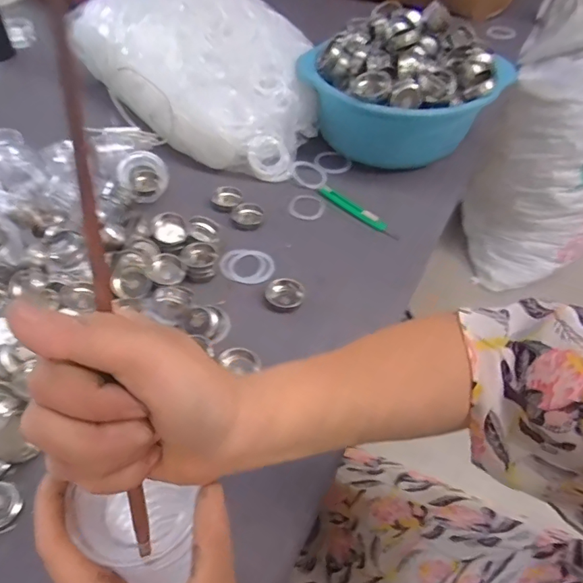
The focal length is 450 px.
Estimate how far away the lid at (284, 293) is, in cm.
55.2
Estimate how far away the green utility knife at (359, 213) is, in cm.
64.7
